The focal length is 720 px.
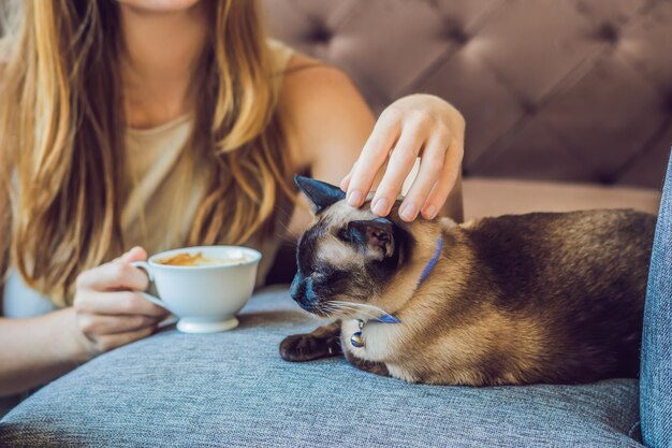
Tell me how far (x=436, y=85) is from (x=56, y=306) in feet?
2.78

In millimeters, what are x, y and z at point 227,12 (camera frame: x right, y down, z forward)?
(-176, -341, 1170)

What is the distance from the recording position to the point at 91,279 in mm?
954

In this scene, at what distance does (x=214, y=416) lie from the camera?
72 cm

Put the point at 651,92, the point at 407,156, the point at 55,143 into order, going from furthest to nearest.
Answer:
the point at 651,92, the point at 55,143, the point at 407,156

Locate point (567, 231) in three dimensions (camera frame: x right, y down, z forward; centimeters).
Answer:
(25, 1, 79)

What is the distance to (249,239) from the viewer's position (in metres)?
1.24

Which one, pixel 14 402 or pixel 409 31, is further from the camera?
pixel 409 31

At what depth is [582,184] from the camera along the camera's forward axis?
1475 millimetres

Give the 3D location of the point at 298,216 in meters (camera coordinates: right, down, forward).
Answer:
(-0.07, -0.01, 1.31)

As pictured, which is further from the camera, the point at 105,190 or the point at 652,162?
the point at 652,162

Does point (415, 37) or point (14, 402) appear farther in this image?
point (415, 37)

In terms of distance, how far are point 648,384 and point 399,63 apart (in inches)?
38.2

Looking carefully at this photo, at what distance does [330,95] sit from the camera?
126cm

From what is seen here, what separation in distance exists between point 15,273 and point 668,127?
1241 millimetres

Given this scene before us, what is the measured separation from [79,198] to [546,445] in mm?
803

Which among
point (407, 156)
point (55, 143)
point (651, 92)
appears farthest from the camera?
point (651, 92)

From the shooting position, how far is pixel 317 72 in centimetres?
131

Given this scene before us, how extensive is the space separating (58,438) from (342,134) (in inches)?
26.3

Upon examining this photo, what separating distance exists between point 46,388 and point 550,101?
107cm

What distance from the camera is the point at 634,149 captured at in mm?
1439

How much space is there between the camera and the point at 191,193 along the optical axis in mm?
1243

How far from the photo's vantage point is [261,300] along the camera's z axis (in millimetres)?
1127
